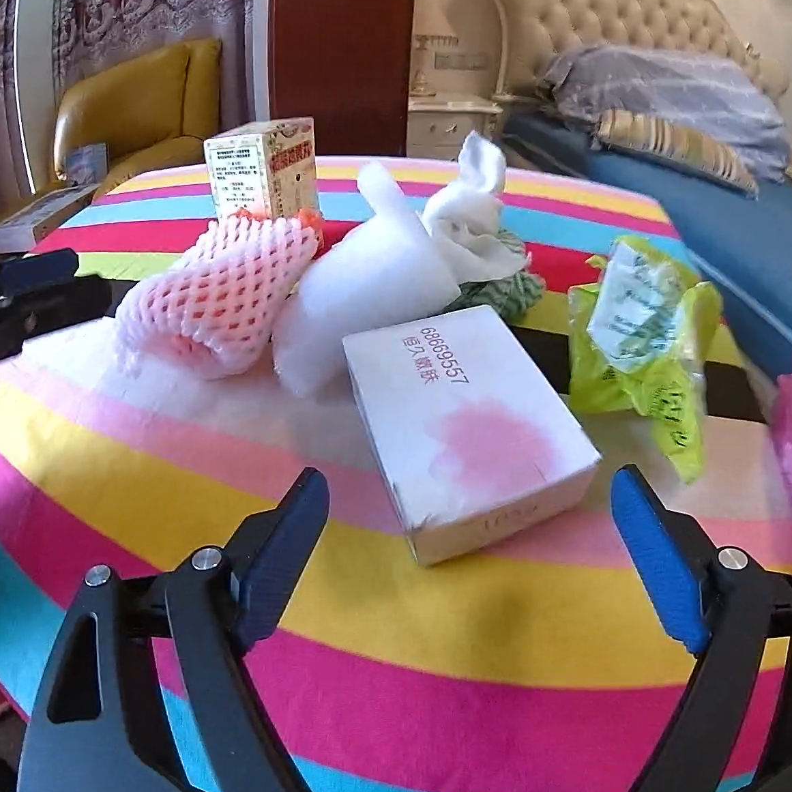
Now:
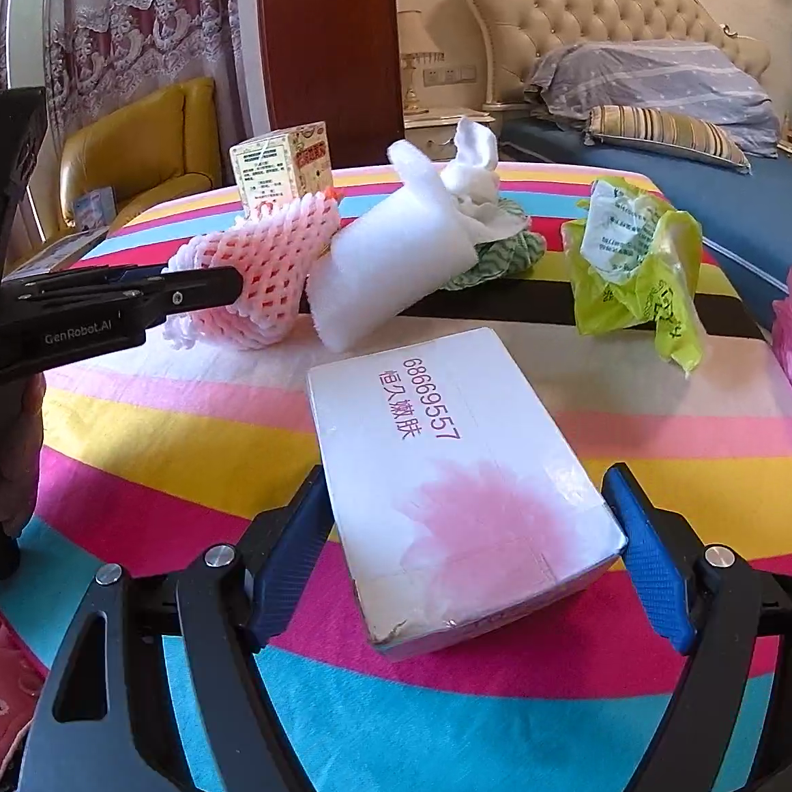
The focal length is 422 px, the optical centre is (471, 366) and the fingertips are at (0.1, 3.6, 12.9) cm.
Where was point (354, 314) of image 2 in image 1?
[320, 356]
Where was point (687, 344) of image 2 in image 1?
[690, 452]
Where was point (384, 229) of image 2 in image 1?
[358, 263]
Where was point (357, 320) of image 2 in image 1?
[324, 363]
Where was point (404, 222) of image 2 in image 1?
[381, 258]
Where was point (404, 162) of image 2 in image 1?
[383, 192]
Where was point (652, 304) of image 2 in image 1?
[659, 400]
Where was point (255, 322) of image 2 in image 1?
[217, 353]
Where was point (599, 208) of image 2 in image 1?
[616, 277]
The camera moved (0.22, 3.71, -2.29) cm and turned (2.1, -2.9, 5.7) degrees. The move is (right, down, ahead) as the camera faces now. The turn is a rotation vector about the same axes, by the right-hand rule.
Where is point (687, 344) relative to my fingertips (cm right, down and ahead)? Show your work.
Match in image 1: (690, 452)
Lens distortion: too large to triangulate
Depth by eye ≈ 15.0 cm
Right of the camera ≈ 8.5 cm
Down from the camera ≈ -0.9 cm
Offset = (right, down, depth) − fingertips = (8.5, -0.9, 15.0) − (0.1, 3.6, 12.9) = (8.4, -4.5, 2.1) cm
If I closed now, would that point be between the fingertips? no
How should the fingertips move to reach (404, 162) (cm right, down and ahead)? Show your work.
Match in image 1: (383, 192)
Lens distortion: too large to triangulate
Depth by eye ≈ 17.8 cm
Right of the camera ≈ -3.1 cm
Down from the camera ≈ -9.5 cm
Offset = (right, down, depth) − fingertips = (-3.1, -9.5, 17.8) − (0.1, 3.6, 12.9) = (-3.2, -13.1, 4.9) cm
If I closed now, would that point be between the fingertips? no
